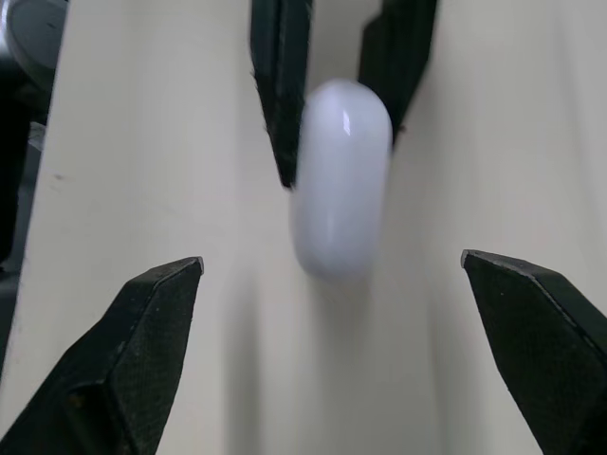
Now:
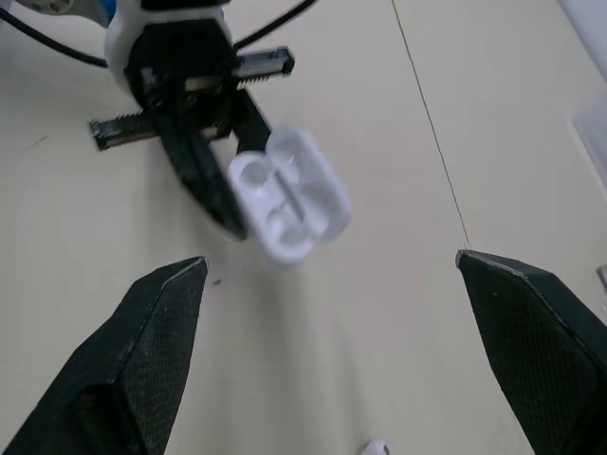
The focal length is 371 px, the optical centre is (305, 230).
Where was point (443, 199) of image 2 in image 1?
out of view
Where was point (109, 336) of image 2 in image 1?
on the gripper
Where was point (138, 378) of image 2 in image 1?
on the gripper
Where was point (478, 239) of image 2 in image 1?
out of view
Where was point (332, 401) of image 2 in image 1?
hidden
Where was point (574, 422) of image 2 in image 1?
on the gripper
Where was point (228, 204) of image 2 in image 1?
moved
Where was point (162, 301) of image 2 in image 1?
on the gripper
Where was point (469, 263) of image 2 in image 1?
on the gripper
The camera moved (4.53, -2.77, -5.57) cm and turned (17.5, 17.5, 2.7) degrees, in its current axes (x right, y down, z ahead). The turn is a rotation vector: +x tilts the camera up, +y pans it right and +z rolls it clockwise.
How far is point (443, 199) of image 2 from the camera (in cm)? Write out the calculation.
Same point in image 1: out of view, so can't triangulate
Estimated depth ≈ 35.6 cm
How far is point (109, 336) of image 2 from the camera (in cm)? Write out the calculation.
Same point in image 1: it moves with the camera, so can't triangulate
Estimated depth ≈ 6.2 cm
